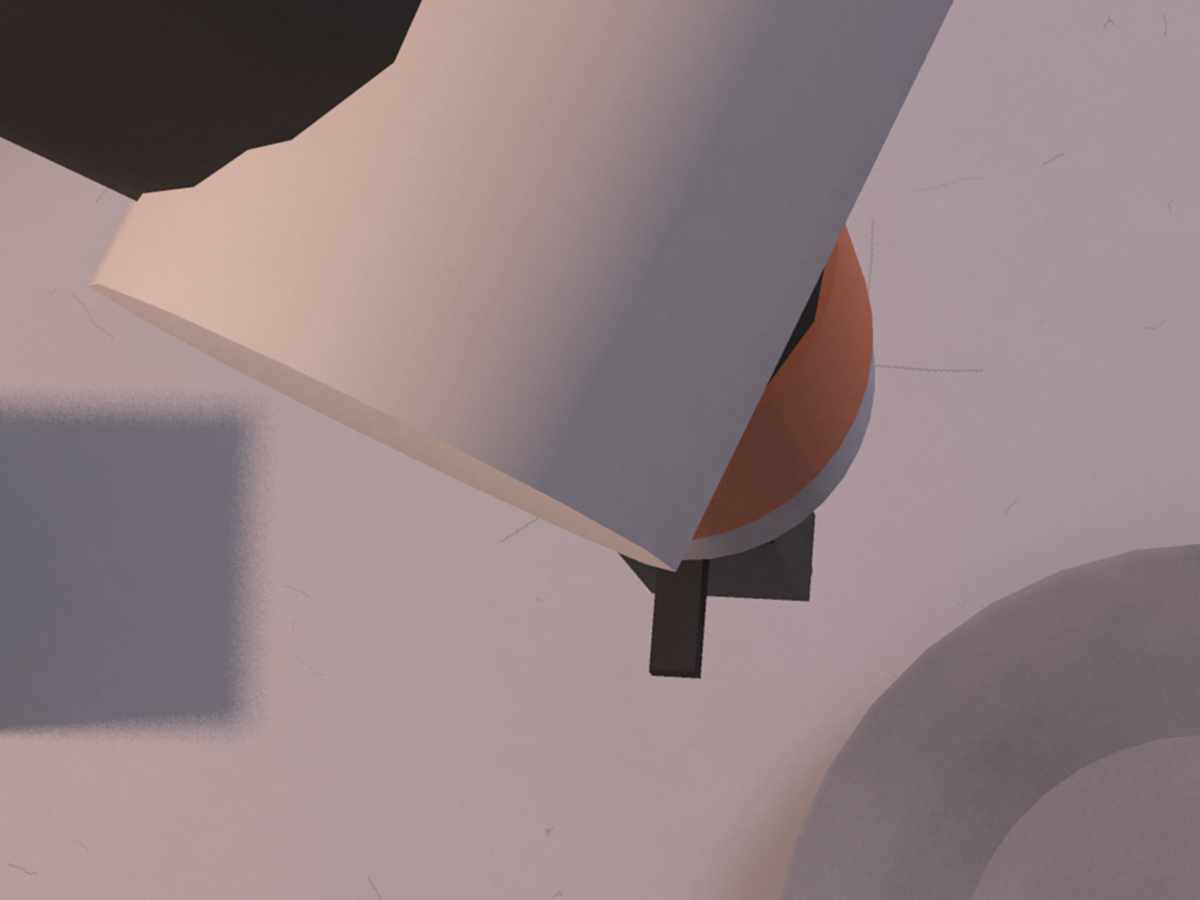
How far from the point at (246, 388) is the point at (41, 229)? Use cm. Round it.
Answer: 7 centimeters
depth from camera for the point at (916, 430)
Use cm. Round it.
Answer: 100 centimeters
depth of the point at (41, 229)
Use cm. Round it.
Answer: 100 centimeters
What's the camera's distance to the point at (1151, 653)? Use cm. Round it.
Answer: 98 centimeters
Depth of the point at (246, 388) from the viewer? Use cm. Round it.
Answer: 100 centimeters
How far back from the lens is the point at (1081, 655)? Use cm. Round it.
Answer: 98 centimeters
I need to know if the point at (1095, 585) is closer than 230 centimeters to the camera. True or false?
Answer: True
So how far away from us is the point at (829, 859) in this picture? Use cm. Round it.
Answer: 97 centimeters
